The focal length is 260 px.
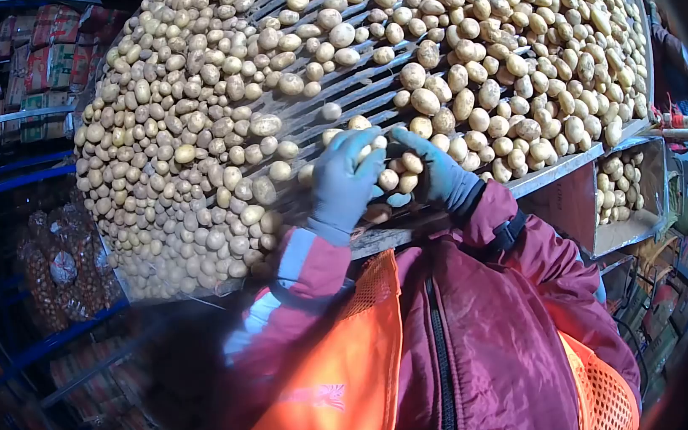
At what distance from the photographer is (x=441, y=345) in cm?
16.7

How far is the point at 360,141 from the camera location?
321 millimetres

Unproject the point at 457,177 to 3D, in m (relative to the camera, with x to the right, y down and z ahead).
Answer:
(0.162, -0.051, 0.343)

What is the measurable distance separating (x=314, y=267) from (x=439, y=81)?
381 mm

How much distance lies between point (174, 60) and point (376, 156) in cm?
52.2

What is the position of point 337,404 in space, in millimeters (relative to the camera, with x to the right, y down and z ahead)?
(-1, 148, 162)

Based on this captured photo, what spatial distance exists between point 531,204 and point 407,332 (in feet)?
3.276

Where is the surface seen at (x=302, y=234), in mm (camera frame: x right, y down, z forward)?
(-51, 25, 317)

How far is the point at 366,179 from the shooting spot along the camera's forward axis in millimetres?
324

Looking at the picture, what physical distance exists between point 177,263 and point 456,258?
706 millimetres

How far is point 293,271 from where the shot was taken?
1.037ft

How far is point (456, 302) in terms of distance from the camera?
0.665 ft

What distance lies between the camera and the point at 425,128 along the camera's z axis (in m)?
0.428

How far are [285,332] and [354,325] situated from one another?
4.77 inches

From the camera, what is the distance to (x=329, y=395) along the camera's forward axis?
0.568 ft

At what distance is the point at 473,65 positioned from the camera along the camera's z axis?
379mm

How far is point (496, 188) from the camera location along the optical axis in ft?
1.019
